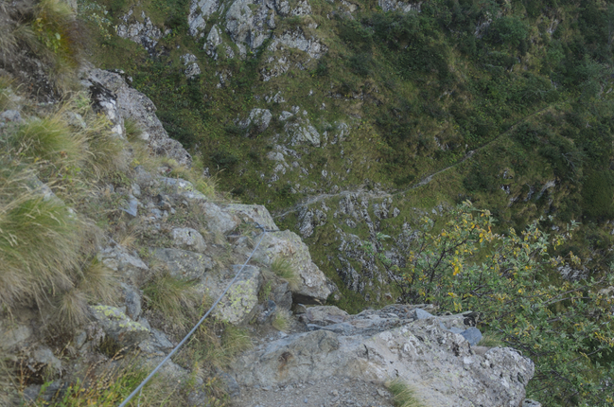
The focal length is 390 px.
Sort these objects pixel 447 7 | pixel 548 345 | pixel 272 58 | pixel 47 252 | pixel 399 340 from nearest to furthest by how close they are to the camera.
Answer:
pixel 47 252 < pixel 399 340 < pixel 548 345 < pixel 272 58 < pixel 447 7

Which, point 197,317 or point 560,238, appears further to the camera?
point 560,238

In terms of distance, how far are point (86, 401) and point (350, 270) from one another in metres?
20.7

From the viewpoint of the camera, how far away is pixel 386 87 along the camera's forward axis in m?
29.8

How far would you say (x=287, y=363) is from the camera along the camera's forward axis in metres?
5.08

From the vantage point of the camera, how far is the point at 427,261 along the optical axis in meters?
8.37

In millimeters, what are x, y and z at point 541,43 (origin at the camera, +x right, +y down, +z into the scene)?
(24774, -16939, 41120)

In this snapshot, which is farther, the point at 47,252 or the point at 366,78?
the point at 366,78

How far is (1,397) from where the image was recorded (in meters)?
2.84

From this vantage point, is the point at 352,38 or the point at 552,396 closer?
the point at 552,396

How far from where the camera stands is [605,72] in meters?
43.9

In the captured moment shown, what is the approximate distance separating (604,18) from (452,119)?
30.3 m

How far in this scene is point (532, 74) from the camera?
37.9 m

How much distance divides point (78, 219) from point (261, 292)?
3029mm

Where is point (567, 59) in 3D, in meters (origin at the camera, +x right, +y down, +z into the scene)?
(28.34, -15.72, 42.43)

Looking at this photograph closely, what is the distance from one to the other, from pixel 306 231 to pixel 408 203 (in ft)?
28.5

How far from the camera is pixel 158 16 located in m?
25.5

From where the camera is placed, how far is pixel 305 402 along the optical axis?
4552 mm

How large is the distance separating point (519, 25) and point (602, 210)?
60.6 ft

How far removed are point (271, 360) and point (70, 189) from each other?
3.19m

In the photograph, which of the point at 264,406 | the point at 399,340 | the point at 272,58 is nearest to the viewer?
the point at 264,406

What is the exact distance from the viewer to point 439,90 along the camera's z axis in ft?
105

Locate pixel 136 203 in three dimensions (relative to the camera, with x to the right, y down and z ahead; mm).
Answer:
(-2533, -10, 5880)
